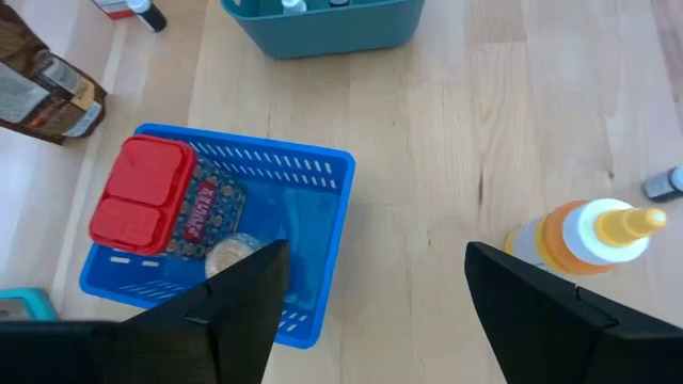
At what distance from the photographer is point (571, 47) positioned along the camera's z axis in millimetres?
267

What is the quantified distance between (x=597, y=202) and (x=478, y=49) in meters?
0.177

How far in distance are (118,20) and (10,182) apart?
0.181 meters

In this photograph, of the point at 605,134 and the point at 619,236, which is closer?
the point at 619,236

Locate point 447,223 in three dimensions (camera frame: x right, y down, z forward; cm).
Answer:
(7.3, 2.0, 24.5)

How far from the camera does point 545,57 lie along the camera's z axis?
0.878 ft

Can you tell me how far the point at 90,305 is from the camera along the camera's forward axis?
0.868 ft

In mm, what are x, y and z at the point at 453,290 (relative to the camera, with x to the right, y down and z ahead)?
(73, 64, 233)

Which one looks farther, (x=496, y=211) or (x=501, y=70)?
(x=501, y=70)

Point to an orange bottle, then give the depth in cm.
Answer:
(582, 235), 14.4 cm

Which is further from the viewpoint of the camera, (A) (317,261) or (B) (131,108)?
(B) (131,108)

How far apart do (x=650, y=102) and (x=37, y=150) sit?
504 millimetres

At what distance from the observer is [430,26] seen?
28.9 cm

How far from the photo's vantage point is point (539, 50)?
270 millimetres

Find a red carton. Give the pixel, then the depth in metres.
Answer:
(144,192), 0.188 metres

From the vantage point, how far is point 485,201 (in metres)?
0.245

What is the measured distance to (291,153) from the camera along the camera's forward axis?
21.5 cm

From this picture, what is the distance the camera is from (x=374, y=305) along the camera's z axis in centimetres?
23.7
